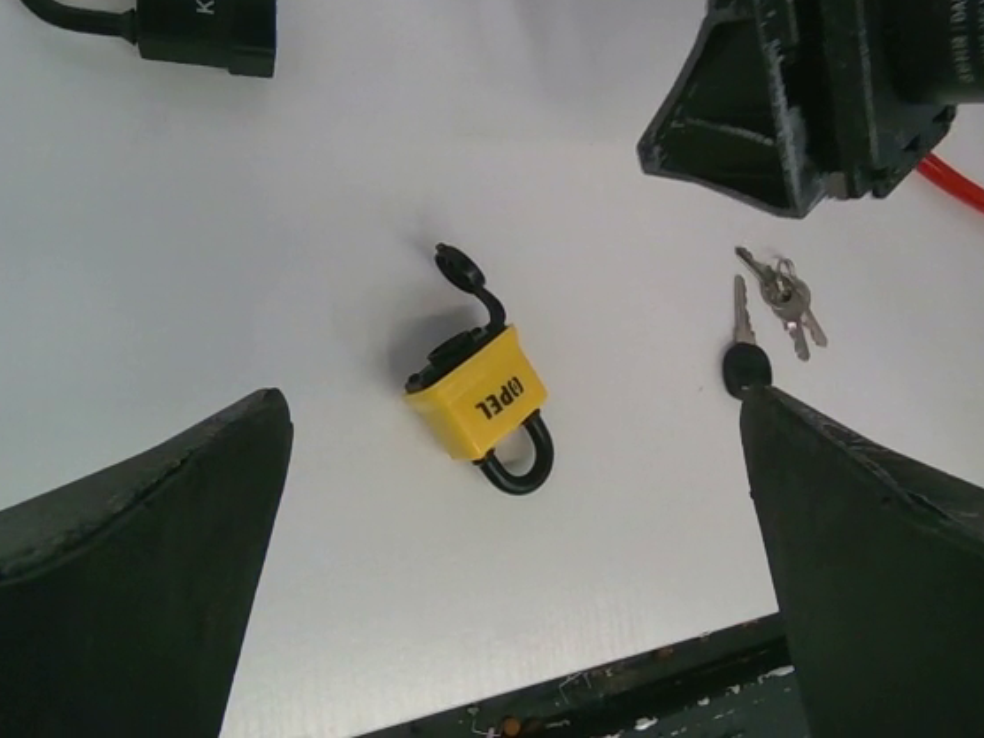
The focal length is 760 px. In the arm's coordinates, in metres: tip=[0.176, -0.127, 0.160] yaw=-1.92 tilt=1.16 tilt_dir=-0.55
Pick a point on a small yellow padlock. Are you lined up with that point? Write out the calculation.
Small yellow padlock: pixel (476, 393)
Where the gripper would land, going straight down: (352, 448)
Error right in the picture: about 0.040 m
Error up in the picture: about 0.020 m
Picture right, in the arm's axes = (cos(yaw), sin(yaw)) = (cos(-1.92), sin(-1.92)) = (-0.342, -0.940)
Picture up, in the arm's axes = (-sin(yaw), cos(yaw)) = (0.940, -0.342)
Move = error right * picture right + error up * picture up = 0.040 * (-0.342, -0.940) + 0.020 * (0.940, -0.342) = (0.005, -0.044) m
New position = tip + move = (0.176, -0.127) + (0.005, -0.044) = (0.181, -0.171) m
Length of the move = sqrt(0.005^2 + (-0.044)^2) = 0.044 m
Lined up (within 0.02 m)? 0.044 >= 0.02, so no
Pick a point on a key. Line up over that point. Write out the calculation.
Key: pixel (744, 365)
Where the gripper would land, going straight down: (352, 448)
Error right in the picture: about 0.185 m
Error up in the picture: about 0.043 m
Picture right, in the arm's axes = (cos(yaw), sin(yaw)) = (cos(-1.92), sin(-1.92)) = (-0.342, -0.940)
Picture up, in the arm's axes = (-sin(yaw), cos(yaw)) = (0.940, -0.342)
Move = error right * picture right + error up * picture up = 0.185 * (-0.342, -0.940) + 0.043 * (0.940, -0.342) = (-0.023, -0.189) m
New position = tip + move = (0.176, -0.127) + (-0.023, -0.189) = (0.153, -0.316) m
Length of the move = sqrt((-0.023)^2 + (-0.189)^2) = 0.190 m
Already lined up (within 0.02 m)? 0.190 >= 0.02, so no
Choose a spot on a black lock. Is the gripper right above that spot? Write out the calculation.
Black lock: pixel (200, 22)
Where the gripper would land, going straight down: (352, 448)
Error right in the picture: about -0.067 m
Error up in the picture: about 0.149 m
Picture right, in the arm's axes = (cos(yaw), sin(yaw)) = (cos(-1.92), sin(-1.92)) = (-0.342, -0.940)
Picture up, in the arm's axes = (-sin(yaw), cos(yaw)) = (0.940, -0.342)
Move = error right * picture right + error up * picture up = -0.067 * (-0.342, -0.940) + 0.149 * (0.940, -0.342) = (0.163, 0.012) m
New position = tip + move = (0.176, -0.127) + (0.163, 0.012) = (0.339, -0.115) m
Length of the move = sqrt(0.163^2 + 0.012^2) = 0.163 m
Lined up (within 0.02 m)? 0.163 >= 0.02, so no
